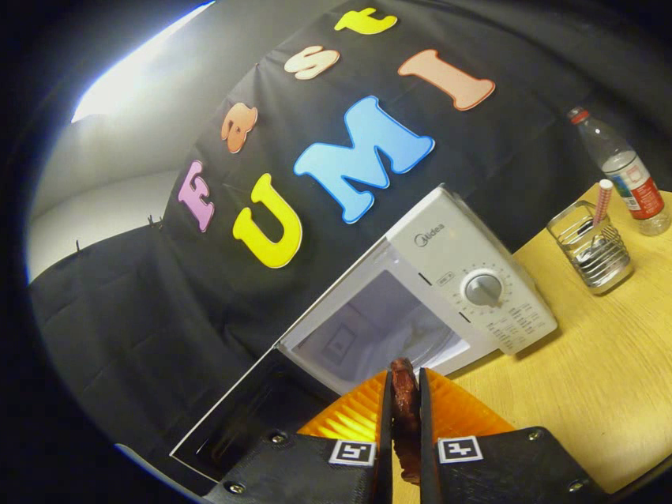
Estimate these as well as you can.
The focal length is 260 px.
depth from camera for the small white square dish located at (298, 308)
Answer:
I don't see any small white square dish in this image.
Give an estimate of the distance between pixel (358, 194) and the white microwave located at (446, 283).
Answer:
The segment joining pixel (358, 194) and the white microwave located at (446, 283) has a length of 54.2 cm.
